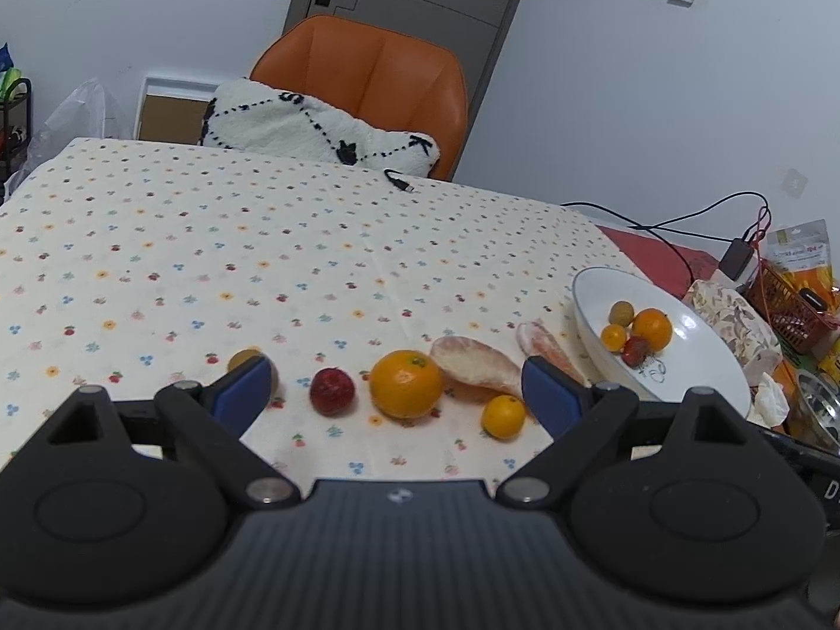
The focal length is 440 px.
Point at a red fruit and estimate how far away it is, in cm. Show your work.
Location: (332, 390)
Edge pixels: (309, 392), (356, 392)
Apparent size = 356 - 309 = 47 px
Physical size: about 2.4 cm
Depth = focal length * physical size / apparent size = 440 * 2.4 / 47 = 22.5 cm
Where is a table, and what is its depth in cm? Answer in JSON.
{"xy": [179, 241], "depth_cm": 29.4}
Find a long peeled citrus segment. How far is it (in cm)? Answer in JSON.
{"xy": [476, 372], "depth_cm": 23.8}
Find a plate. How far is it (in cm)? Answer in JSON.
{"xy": [715, 370], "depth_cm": 32.8}
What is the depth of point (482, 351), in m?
0.256
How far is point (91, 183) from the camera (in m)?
0.314
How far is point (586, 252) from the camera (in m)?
0.526
